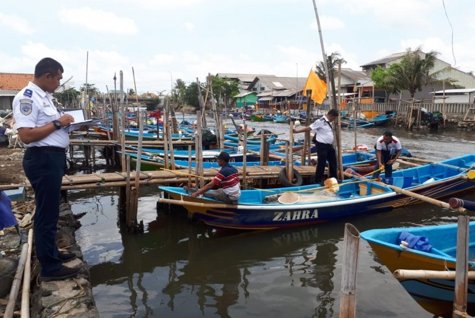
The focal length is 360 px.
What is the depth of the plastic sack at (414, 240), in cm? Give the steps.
Edge pixels: (398, 237), (432, 246)
Real size ~ 40.8 cm
Apparent size = sqrt((432 - 398)**2 + (246 - 237)**2) = 35 px
Depth = focal length * real size / apparent size = 360 * 40.8 / 35 = 419.7 cm
